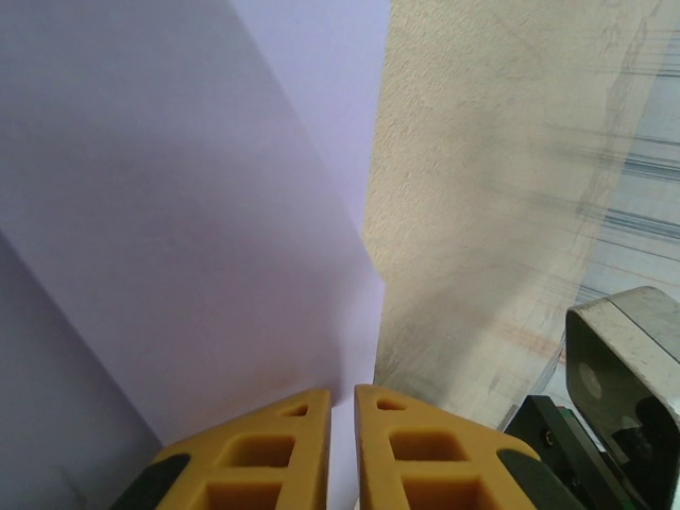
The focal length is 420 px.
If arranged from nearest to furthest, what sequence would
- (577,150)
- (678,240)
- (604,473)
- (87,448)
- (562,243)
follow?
(87,448)
(604,473)
(577,150)
(562,243)
(678,240)

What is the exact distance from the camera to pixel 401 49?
89mm

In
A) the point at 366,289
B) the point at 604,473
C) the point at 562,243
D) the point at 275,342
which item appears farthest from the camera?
the point at 562,243

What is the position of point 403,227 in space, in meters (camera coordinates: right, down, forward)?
(0.019, -0.007, 0.116)

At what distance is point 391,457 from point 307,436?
0.048 feet

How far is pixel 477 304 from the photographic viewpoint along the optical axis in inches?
7.77

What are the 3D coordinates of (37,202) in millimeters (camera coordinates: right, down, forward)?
(-34, -6, 47)

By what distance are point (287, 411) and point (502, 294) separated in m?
0.182

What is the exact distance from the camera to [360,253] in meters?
0.101

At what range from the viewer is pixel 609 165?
1.286ft

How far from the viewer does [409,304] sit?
13.6 cm

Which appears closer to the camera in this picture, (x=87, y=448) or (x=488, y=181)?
(x=87, y=448)

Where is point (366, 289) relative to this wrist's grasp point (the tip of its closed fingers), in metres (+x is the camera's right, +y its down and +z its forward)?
(0.007, -0.025, 0.015)

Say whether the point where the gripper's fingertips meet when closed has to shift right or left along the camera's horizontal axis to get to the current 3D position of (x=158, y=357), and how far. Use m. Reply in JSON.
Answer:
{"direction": "left", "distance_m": 0.029}

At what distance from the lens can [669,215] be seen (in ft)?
1.652

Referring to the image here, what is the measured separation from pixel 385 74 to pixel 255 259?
1.88 inches

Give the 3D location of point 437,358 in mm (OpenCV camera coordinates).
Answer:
(43, 45, 176)

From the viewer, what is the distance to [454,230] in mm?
145

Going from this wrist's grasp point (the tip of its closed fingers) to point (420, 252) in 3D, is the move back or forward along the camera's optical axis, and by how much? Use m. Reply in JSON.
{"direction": "forward", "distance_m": 0.035}

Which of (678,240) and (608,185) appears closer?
(608,185)

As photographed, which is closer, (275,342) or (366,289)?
(275,342)

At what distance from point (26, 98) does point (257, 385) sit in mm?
64

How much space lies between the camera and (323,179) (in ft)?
0.273

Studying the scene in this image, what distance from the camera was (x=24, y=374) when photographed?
0.169 ft

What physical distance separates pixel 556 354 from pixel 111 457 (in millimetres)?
642

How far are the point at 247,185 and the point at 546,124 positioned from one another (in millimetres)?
173

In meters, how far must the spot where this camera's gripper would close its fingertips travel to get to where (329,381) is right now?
0.015
